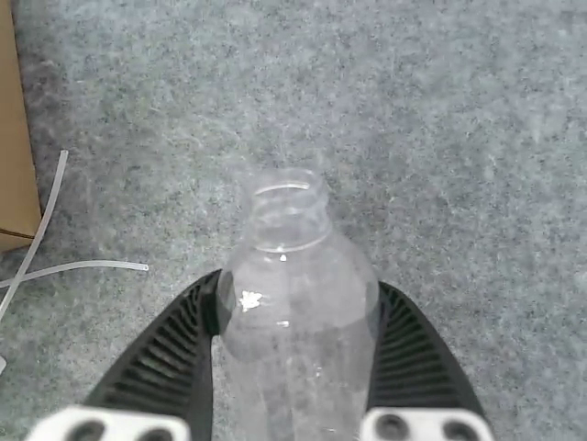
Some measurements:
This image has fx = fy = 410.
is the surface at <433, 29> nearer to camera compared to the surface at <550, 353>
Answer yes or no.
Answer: no
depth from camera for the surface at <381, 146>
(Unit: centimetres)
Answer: 22.2
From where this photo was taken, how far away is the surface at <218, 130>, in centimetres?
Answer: 22.9
